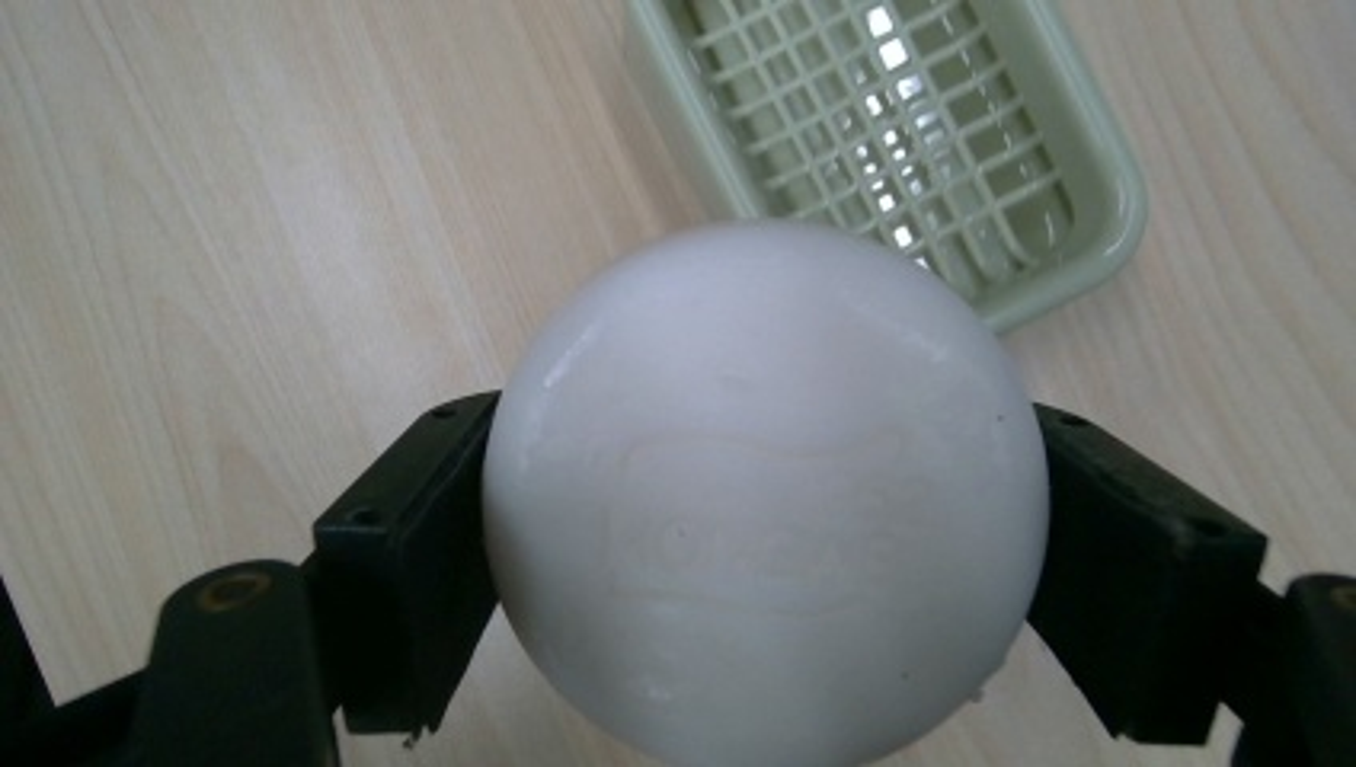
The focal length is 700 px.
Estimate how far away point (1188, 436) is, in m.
0.185
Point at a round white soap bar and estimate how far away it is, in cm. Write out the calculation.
Position in the image: (765, 461)
Edges: (484, 495), (1044, 495)
Size in the image = 1044 - 484 = 560 px
Real size ≈ 5.7 cm
Depth = focal length · real size / size in the image = 700 · 5.7 / 560 = 7.1 cm
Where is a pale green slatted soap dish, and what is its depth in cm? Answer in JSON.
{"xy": [900, 119], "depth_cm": 17.2}
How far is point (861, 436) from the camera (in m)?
0.065
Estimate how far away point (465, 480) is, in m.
0.078
